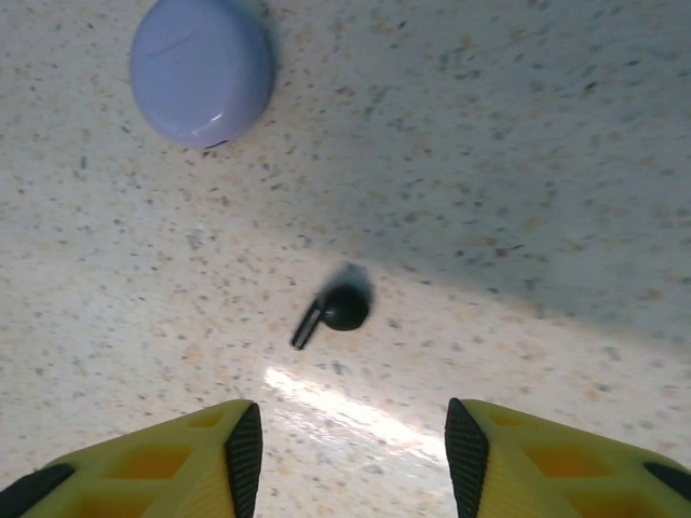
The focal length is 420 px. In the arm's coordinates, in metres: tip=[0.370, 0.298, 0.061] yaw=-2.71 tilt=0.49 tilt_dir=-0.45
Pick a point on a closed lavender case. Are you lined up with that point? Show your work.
Closed lavender case: at (202, 71)
Spot straight below the gripper: (401, 354)
Gap right in the image ≈ -0.057 m
Gap up in the image ≈ 0.091 m
Image right, in the arm's axes = (cos(yaw), sin(yaw)) = (cos(-2.71), sin(-2.71)) = (-0.908, -0.418)
Image up, in the arm's axes = (-sin(yaw), cos(yaw)) = (0.418, -0.908)
Move = gap right · image right + gap up · image up = -0.057 · (-0.908, -0.418) + 0.091 · (0.418, -0.908) = (0.090, -0.059) m
New position = tip + move = (0.370, 0.298) + (0.090, -0.059) = (0.460, 0.239) m
Distance to move = √(0.090² + (-0.059)²) = 0.108 m
Lined up (within 0.02 m)? 0.108 ≥ 0.02, so no
